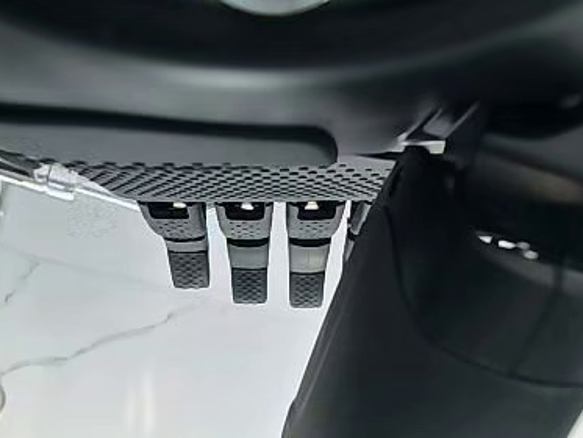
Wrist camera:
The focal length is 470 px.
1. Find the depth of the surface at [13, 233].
The estimated depth of the surface at [13, 233] from the camera is 66.3 cm.
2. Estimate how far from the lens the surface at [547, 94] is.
The depth of the surface at [547, 94] is 5.5 cm.
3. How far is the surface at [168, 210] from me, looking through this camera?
From the viewpoint of this photo, the surface at [168, 210] is 14.5 cm away.
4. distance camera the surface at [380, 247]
The surface at [380, 247] is at a depth of 6.1 cm.
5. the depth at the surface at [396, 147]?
From where the picture was taken, the surface at [396, 147] is about 6.5 cm away.
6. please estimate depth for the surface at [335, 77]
The camera sees the surface at [335, 77] at a depth of 5.3 cm.
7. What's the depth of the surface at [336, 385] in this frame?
Measured from the camera, the surface at [336, 385] is 6.4 cm away.
